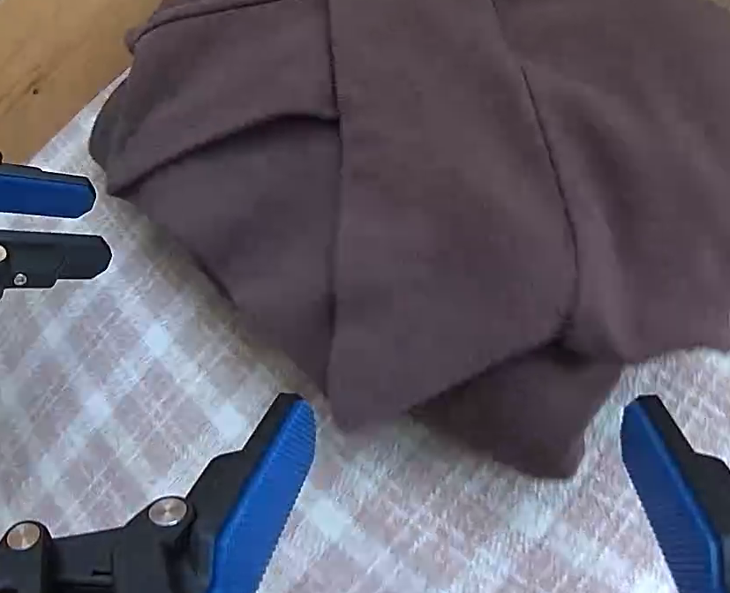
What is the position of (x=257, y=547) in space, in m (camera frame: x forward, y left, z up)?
(0.083, 0.019, -0.042)

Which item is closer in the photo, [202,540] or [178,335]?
[202,540]

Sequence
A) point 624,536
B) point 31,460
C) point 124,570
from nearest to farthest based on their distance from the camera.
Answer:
point 124,570
point 624,536
point 31,460

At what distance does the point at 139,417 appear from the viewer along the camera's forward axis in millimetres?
199

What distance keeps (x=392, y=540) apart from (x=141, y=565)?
0.369ft

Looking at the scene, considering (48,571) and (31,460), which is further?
(31,460)

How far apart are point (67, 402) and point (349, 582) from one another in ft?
0.461

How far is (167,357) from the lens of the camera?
20.7 cm

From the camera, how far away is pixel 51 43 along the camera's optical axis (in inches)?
9.51

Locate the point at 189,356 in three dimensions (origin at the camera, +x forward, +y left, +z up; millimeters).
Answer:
(204, 69, -24)

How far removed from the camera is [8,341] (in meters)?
0.230

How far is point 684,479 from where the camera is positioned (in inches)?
2.90

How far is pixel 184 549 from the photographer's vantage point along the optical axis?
0.235 feet

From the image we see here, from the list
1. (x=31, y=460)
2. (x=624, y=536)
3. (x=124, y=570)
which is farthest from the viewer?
(x=31, y=460)

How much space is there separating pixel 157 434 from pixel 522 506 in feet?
0.440

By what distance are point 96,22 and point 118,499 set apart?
243 millimetres

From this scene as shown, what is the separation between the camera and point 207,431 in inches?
7.46

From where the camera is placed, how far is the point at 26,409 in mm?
213

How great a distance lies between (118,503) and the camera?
18.5 centimetres

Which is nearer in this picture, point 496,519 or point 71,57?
point 496,519

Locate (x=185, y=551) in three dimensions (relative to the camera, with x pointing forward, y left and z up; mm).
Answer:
(71, 28, -37)

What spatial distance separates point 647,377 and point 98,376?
214 mm
